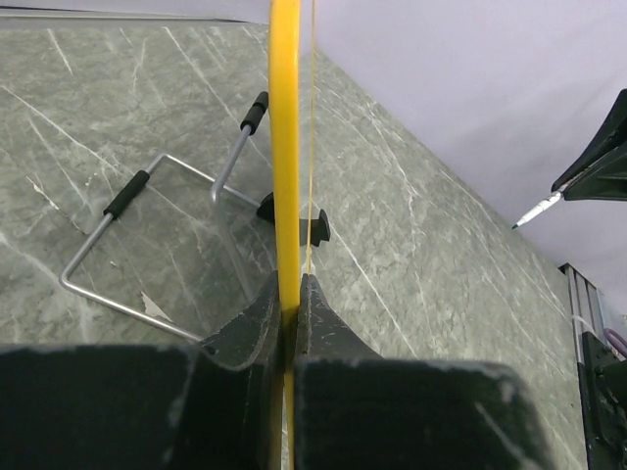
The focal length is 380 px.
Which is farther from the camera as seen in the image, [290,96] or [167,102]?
[167,102]

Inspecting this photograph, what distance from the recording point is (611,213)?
670 millimetres

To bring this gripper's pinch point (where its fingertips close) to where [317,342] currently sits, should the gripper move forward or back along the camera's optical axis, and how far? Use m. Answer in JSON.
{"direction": "back", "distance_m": 0.068}

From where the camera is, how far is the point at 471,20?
0.636m

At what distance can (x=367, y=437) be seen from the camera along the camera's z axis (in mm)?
30

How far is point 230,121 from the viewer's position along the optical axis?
0.436 metres

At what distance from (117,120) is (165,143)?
44 mm

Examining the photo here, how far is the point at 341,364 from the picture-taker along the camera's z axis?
0.033m

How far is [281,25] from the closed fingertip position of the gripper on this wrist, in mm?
97

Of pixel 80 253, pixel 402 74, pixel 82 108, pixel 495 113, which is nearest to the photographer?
pixel 80 253

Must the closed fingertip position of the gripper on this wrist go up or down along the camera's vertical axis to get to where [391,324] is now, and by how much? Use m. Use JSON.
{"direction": "down", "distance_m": 0.067}

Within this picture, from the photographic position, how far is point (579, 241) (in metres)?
0.711

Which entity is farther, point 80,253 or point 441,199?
point 441,199

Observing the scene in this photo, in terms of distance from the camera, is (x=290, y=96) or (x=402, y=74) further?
(x=402, y=74)

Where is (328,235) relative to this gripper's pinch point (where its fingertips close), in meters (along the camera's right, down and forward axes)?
(0.022, -0.020, 0.227)

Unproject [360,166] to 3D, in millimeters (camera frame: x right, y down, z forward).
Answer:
(66, -98, 531)

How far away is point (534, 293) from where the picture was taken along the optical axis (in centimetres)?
58.7

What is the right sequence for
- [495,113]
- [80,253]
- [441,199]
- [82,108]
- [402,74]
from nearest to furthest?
[80,253], [82,108], [441,199], [495,113], [402,74]

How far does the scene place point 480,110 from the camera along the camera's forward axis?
2.251 ft

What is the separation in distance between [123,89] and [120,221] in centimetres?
16.6

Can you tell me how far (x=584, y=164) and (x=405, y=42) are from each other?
0.430 m

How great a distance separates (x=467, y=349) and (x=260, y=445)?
15.67 inches

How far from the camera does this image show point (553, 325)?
553 mm

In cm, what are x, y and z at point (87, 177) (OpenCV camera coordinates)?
(-17.3, -4.6, 29.3)

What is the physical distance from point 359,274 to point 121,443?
37.0 cm

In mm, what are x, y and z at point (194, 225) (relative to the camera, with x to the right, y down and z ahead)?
(-98, -10, 320)

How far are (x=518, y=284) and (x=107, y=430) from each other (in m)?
0.638
